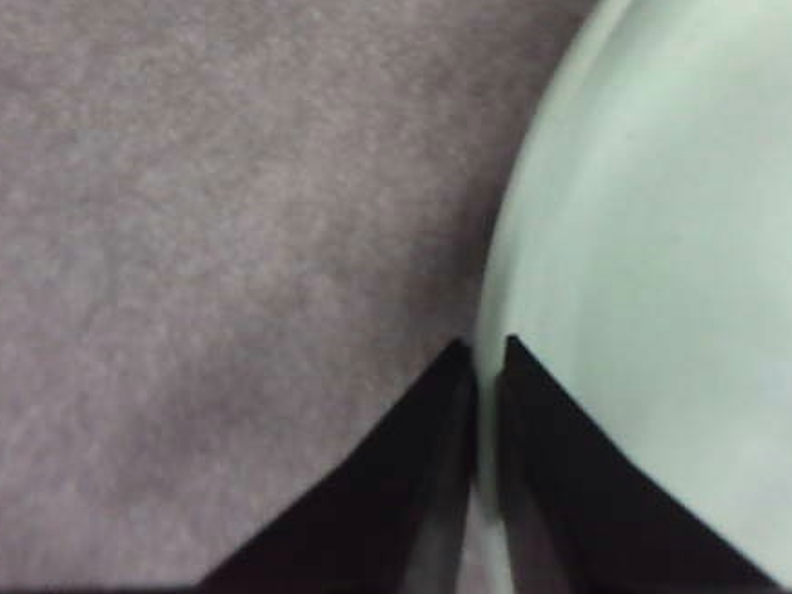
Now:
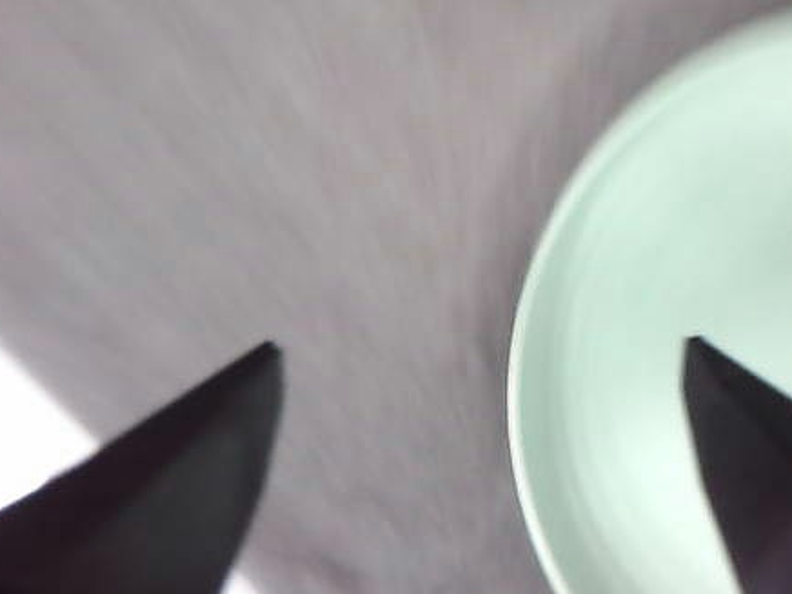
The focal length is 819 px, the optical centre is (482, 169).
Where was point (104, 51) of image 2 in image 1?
out of view
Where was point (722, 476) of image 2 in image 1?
on the gripper
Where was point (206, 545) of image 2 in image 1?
on the gripper
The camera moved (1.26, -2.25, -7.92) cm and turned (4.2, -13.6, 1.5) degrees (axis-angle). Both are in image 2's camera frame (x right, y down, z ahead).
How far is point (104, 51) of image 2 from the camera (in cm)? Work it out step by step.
Same point in image 1: out of view, so can't triangulate
Depth by eye ≈ 24.9 cm
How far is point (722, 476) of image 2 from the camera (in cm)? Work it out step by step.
Same point in image 1: it moves with the camera, so can't triangulate
Depth by eye ≈ 10.9 cm
